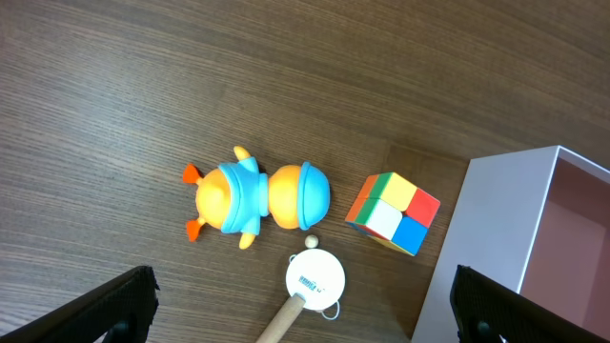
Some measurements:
Of the colour cube seen at <393, 212> and the blue-and-orange toy, the object located farther from the end-effector's fingertips is the colour cube.
best vertical move in the frame to get away from the wooden handle: up
On the horizontal axis of the image, the wooden handle is positioned relative to the gripper on the left.
